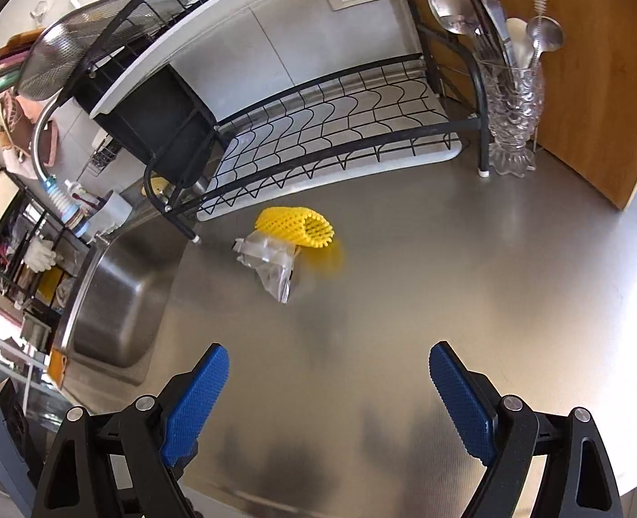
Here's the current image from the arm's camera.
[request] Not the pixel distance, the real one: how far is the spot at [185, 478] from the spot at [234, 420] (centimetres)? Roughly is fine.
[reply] 10 cm
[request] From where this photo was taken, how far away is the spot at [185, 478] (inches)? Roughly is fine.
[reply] 8 in
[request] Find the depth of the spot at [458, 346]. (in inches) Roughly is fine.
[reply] 7 in
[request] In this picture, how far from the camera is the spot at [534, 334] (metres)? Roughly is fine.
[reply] 0.16 m
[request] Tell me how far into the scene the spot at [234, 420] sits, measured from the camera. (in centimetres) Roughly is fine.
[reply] 22 cm
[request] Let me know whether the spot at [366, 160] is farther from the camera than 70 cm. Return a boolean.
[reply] False
